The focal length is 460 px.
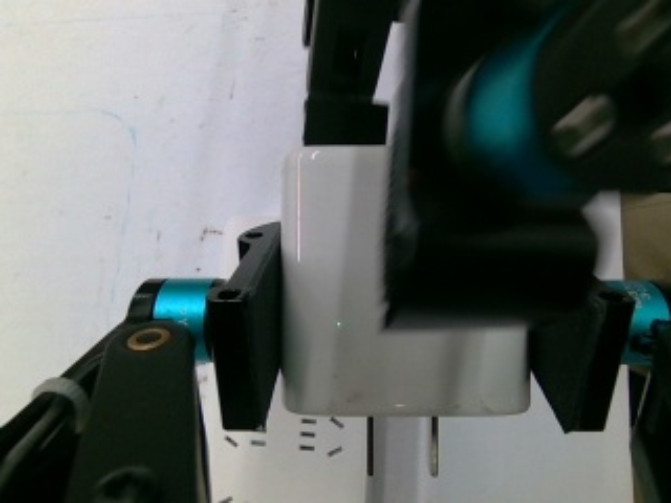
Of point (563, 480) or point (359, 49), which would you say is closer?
point (359, 49)

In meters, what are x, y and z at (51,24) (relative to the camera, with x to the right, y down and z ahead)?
(-0.208, -0.167, 0.342)

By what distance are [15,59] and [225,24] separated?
160mm

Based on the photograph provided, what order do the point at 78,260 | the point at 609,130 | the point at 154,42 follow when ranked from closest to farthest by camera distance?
the point at 609,130 → the point at 78,260 → the point at 154,42

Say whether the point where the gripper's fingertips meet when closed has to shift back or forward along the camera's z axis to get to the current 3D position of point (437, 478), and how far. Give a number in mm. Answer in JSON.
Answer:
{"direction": "forward", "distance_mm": 127}

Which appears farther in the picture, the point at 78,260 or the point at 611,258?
the point at 78,260

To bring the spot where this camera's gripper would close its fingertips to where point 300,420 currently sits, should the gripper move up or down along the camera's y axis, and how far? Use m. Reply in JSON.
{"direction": "down", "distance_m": 0.078}

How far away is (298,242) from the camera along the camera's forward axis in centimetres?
7.8

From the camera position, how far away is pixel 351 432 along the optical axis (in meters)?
0.225

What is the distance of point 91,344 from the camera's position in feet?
0.947

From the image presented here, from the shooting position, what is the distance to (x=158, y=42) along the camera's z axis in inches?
12.70

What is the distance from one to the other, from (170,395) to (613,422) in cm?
24.8

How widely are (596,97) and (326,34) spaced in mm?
87

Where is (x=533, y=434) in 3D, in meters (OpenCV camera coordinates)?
(0.105, 0.097, 0.235)

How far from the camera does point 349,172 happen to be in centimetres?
8.0

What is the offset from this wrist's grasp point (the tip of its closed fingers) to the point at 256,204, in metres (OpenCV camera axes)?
(-0.064, -0.037, 0.173)

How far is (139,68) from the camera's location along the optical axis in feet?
1.054

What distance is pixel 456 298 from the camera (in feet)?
0.229

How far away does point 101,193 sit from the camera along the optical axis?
0.308 m

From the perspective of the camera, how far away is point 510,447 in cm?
23.6

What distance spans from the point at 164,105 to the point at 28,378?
19.4cm

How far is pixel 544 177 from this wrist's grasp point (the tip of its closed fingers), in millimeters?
60

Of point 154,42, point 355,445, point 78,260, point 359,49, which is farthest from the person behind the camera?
point 154,42

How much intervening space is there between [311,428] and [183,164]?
0.184 meters

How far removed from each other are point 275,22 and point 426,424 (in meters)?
0.273

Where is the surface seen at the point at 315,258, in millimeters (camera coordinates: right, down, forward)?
(-3, 1, 77)
